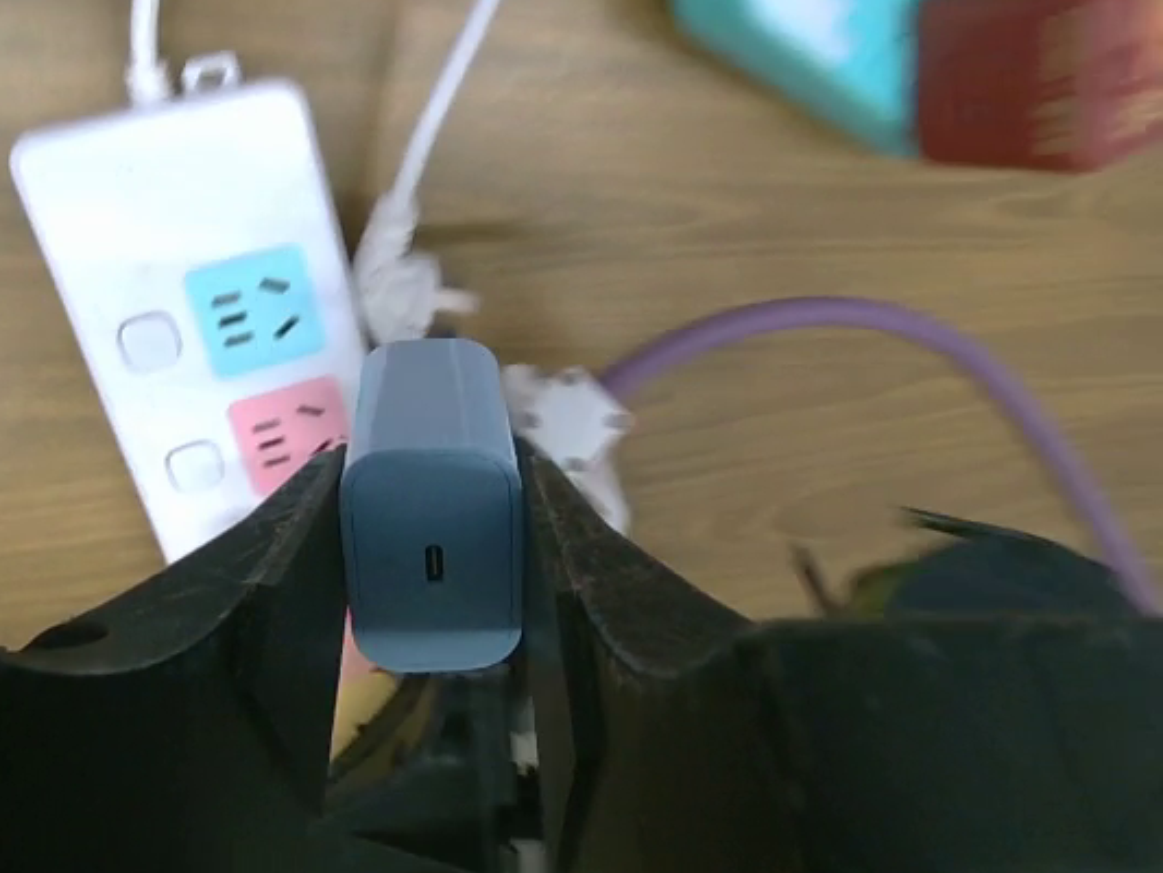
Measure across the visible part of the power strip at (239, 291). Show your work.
Physical size ≈ 8.1 cm
Edges: (84, 353), (344, 250)
Apparent size = √((344 - 84)² + (353 - 250)²) = 280 px
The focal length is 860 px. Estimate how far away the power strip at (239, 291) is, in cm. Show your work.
Depth = focal length · physical size / apparent size = 860 · 8.1 / 280 = 24.9 cm
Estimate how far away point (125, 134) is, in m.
0.234
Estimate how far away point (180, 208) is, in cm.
24.1
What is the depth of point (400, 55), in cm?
27.5
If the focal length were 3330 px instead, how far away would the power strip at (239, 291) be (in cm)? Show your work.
Depth = focal length · physical size / apparent size = 3330 · 8.1 / 280 = 96.3 cm
